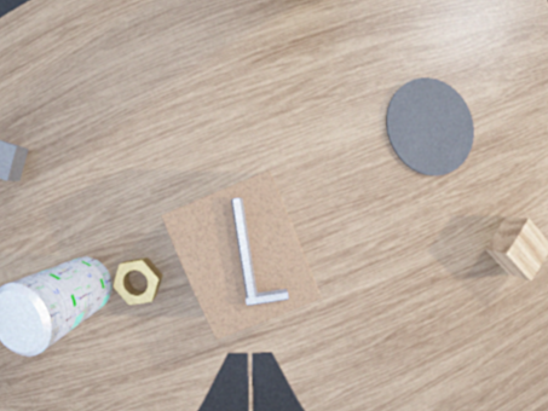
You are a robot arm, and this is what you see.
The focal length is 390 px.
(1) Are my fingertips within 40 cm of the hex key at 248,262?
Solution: yep
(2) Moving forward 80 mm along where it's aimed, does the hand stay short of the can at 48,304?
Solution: yep
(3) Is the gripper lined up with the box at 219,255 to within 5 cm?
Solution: yep
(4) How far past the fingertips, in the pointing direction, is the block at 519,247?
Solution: approx. 0.203 m
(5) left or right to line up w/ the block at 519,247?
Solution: right
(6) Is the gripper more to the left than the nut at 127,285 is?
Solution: nope
